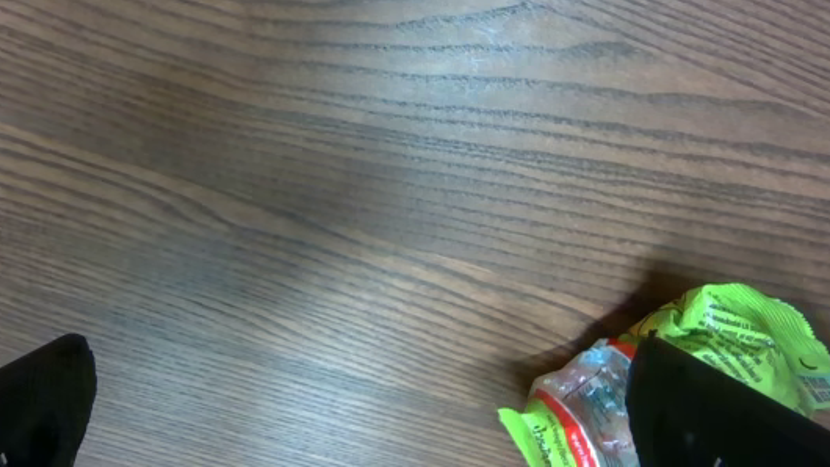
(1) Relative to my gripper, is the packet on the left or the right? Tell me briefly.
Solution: Right, no doubt.
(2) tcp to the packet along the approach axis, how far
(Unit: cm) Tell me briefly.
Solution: 9.5 cm from the fingertips.
